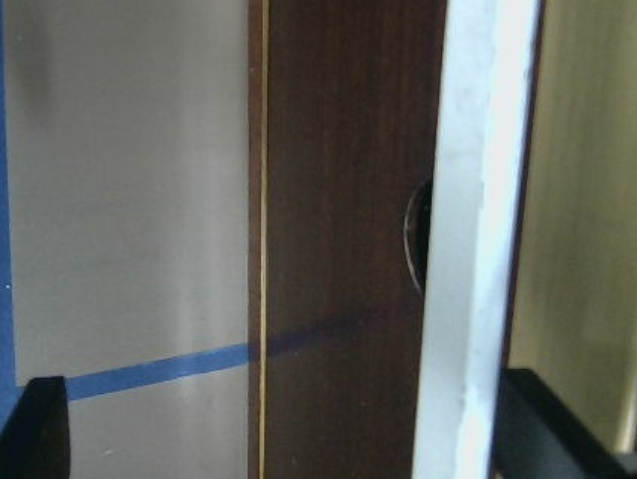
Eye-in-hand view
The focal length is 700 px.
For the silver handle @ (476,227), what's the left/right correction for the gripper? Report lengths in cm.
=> 3.1 cm to the right or so.
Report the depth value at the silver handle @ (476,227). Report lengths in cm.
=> Maybe 11.9 cm.
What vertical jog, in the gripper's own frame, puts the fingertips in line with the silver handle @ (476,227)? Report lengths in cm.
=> The silver handle @ (476,227) is 4.6 cm up.
